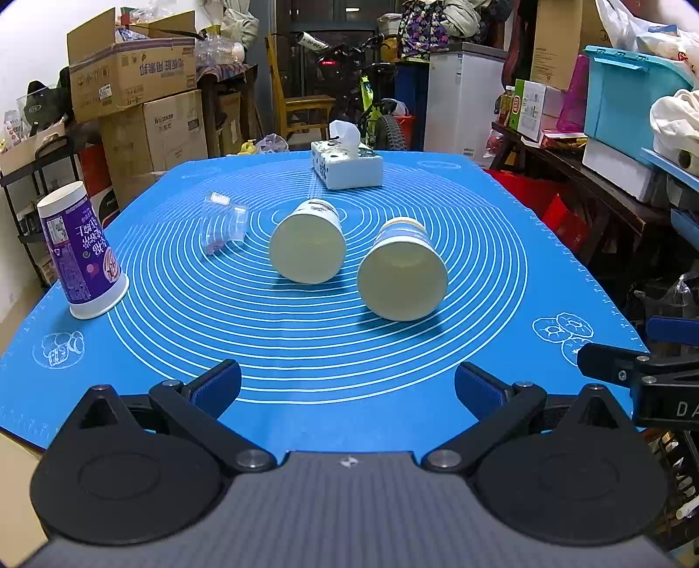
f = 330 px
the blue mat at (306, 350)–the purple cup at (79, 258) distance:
23.2 cm
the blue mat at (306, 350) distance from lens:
23.8 cm
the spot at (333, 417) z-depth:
19.3 cm
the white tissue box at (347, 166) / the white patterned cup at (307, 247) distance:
23.8 cm
